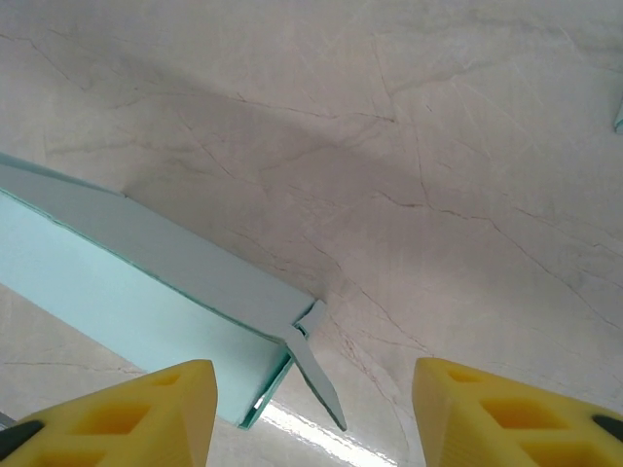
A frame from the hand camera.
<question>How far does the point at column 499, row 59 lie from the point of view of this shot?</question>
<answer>Roughly 23.1 cm.</answer>
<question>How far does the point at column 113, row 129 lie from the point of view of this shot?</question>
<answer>Roughly 25.7 cm.</answer>
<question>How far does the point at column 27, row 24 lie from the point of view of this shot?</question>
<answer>Roughly 27.1 cm.</answer>
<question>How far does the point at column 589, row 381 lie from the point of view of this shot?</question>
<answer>Roughly 21.2 cm.</answer>
